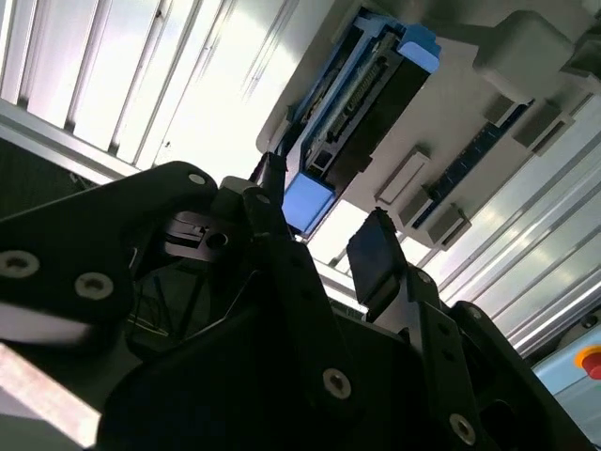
- farther from camera: the spot at pixel <410, 120> or the spot at pixel <320, 367>?
= spot at pixel <410, 120>
- Tell me the distance between the camera and the spot at pixel <512, 190>. Answer in inches.
= 13.7
- The spot at pixel <249, 396> — depth (inches)?
= 2.5
